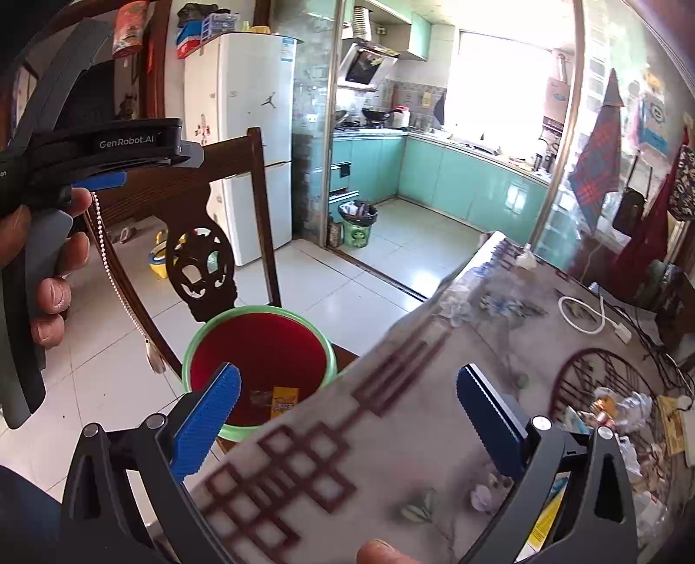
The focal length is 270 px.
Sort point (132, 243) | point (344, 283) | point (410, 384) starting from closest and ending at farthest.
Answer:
point (410, 384) → point (344, 283) → point (132, 243)

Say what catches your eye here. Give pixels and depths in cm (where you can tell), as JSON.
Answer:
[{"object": "patterned tablecloth", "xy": [391, 456], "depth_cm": 22.0}, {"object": "white cable", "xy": [587, 315]}, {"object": "bin", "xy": [261, 347], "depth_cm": 50.3}]

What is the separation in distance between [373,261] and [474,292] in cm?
140.5

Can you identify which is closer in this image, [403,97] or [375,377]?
[375,377]

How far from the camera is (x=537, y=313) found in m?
0.397

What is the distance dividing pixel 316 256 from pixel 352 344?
0.767 meters

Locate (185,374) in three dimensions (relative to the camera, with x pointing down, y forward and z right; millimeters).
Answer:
(125, 341, -250)

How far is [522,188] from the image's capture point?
1904 mm

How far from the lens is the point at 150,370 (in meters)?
1.001

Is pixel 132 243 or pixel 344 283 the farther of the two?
pixel 132 243

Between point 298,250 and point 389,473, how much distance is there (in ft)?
5.775

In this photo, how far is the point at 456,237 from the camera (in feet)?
7.294

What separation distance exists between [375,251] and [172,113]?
5.803ft

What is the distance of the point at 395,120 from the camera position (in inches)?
95.49

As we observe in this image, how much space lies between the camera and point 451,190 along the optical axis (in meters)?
2.392

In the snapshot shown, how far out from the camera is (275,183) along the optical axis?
1529 mm

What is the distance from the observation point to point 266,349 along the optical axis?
1.665ft

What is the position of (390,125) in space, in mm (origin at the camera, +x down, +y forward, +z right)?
(-1807, 2451, 451)
